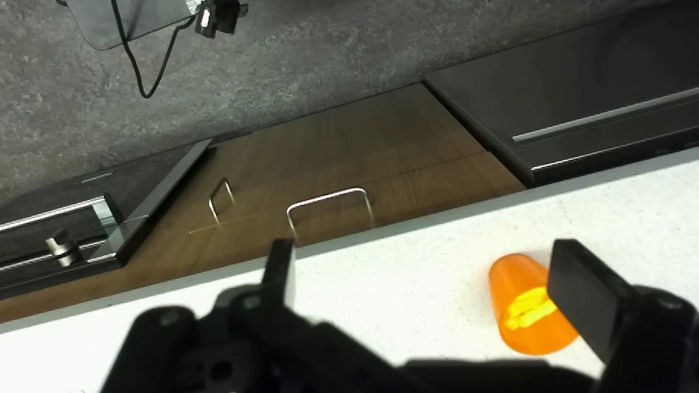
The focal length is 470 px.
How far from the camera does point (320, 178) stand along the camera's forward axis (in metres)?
0.753

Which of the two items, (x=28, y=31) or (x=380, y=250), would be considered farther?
(x=28, y=31)

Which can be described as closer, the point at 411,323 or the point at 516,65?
the point at 411,323

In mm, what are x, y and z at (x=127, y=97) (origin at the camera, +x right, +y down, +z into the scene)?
(-638, -285, 1326)

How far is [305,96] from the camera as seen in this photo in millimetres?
1320

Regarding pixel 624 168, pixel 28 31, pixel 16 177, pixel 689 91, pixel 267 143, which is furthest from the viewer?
pixel 16 177

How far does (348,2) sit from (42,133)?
977mm

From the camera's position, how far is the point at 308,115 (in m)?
1.256

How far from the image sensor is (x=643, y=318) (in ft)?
0.366

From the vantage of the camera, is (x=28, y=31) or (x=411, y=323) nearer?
(x=411, y=323)

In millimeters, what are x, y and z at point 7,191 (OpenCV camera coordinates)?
(-1084, -16, 1446)

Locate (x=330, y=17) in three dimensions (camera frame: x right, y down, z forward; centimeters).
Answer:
(-5.0, -46.9, 123.6)

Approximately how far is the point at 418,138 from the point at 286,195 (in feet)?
0.789

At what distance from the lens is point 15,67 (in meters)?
1.289

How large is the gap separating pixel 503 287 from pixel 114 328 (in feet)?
1.398

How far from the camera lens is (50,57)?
128.1 centimetres

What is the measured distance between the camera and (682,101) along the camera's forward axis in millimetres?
573

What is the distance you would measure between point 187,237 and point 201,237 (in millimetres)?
33

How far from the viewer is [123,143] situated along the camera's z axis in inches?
54.37

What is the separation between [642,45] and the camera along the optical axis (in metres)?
0.852

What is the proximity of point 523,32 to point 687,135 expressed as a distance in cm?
83.6

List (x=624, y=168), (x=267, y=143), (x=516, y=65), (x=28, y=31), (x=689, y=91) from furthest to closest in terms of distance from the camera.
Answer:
(x=28, y=31) → (x=267, y=143) → (x=516, y=65) → (x=689, y=91) → (x=624, y=168)

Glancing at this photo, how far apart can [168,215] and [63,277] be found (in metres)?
0.205
